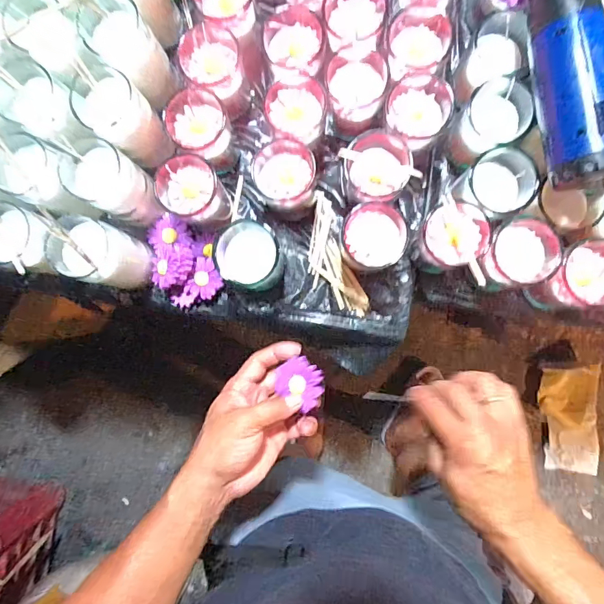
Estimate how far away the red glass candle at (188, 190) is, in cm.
51.0
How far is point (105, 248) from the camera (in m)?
0.45
